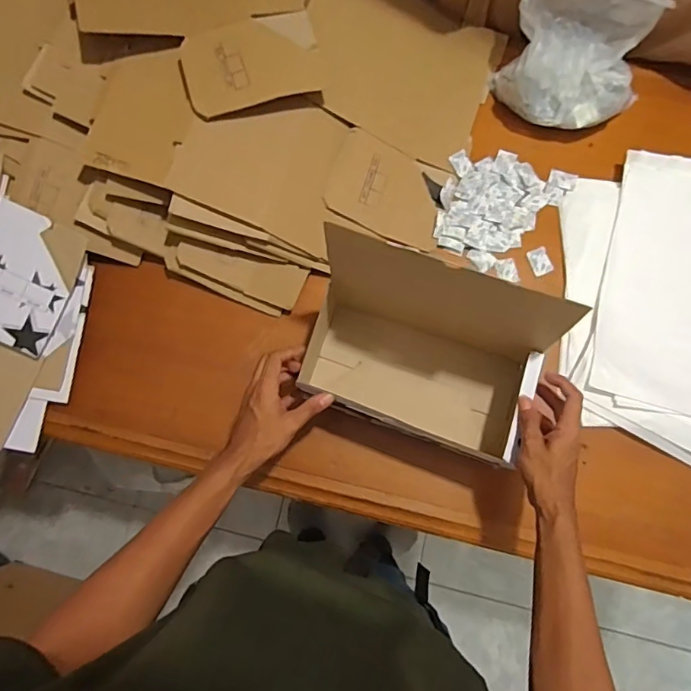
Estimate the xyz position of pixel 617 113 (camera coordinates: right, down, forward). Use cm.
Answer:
(41.4, -35.3, 78.6)

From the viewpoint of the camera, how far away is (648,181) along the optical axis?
2.485 ft

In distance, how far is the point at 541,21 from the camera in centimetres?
73.5

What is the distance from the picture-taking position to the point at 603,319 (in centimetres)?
72.7

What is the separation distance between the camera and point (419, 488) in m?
0.708

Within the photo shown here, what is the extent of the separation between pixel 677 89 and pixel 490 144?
1.049 ft

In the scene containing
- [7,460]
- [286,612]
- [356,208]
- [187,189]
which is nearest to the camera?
[286,612]

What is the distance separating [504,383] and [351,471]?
24.7cm

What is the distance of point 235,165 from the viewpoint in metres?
0.712

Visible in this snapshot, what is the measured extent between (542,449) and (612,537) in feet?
0.809

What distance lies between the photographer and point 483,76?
2.751 feet

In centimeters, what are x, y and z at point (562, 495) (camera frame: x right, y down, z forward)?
(22.3, 15.4, 53.3)

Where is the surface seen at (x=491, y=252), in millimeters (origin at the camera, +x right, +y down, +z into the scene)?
(220, -140, 777)

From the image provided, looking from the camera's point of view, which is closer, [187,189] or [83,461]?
[187,189]

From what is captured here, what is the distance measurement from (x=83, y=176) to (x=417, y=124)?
510 millimetres

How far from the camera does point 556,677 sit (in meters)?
0.446

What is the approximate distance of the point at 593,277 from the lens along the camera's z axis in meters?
0.753

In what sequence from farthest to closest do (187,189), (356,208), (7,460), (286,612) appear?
(7,460) → (356,208) → (187,189) → (286,612)

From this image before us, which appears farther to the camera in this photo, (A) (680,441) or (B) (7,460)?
(B) (7,460)

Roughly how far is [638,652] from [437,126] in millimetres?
1415

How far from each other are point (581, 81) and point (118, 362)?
2.636 feet

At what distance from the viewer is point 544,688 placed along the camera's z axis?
44.7cm

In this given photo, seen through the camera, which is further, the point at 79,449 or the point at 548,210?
the point at 79,449
